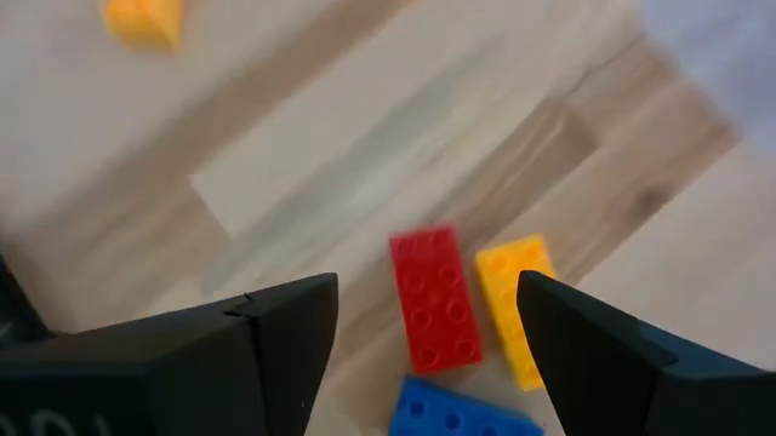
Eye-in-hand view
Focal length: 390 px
How long is the red block at [443, 334] from one end to the other? Tell me briefly.
Estimated 0.068 meters.
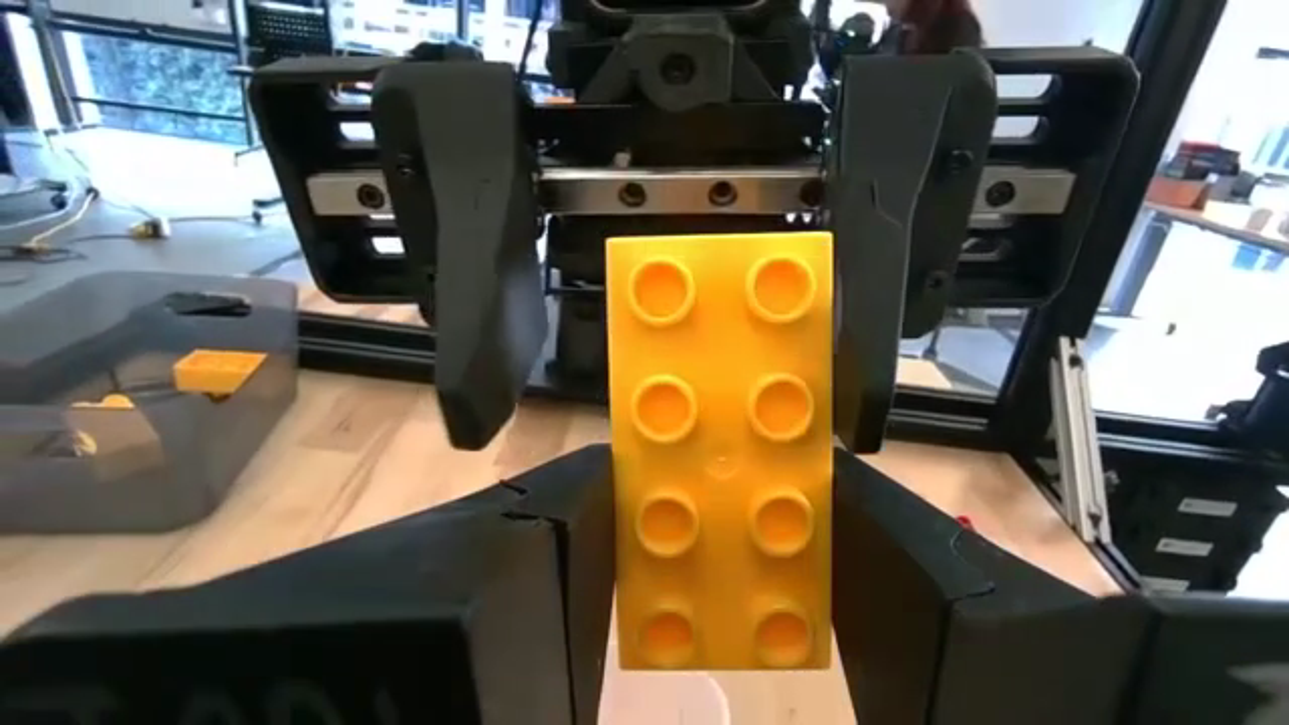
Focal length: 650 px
How long is the yellow block at [718, 299] from one end to the other? Tell me briefly.
Estimated 0.065 meters.
